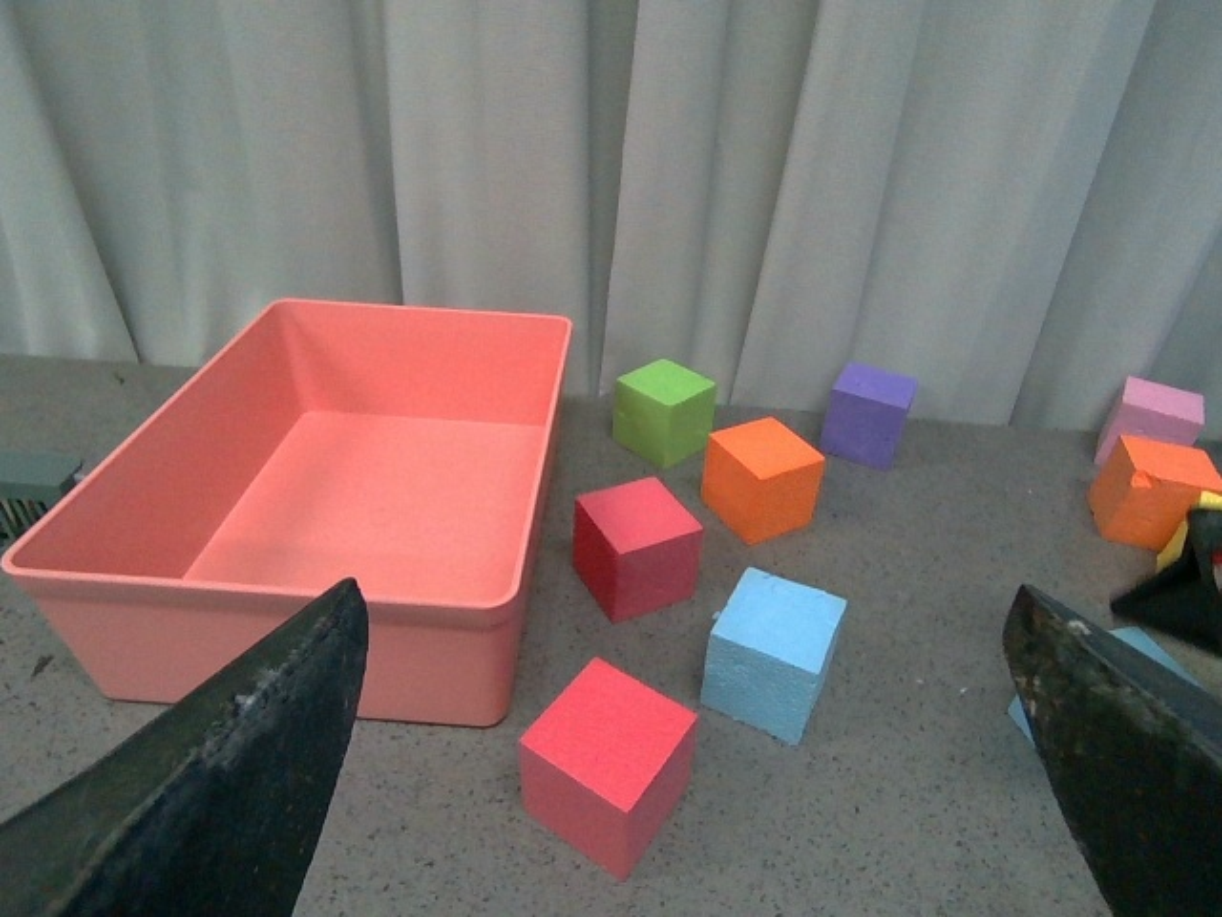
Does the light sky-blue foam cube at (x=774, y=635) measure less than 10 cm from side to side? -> yes
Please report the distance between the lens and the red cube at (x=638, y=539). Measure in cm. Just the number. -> 45.8
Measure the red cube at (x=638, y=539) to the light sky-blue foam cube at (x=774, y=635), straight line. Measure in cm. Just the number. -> 10.2
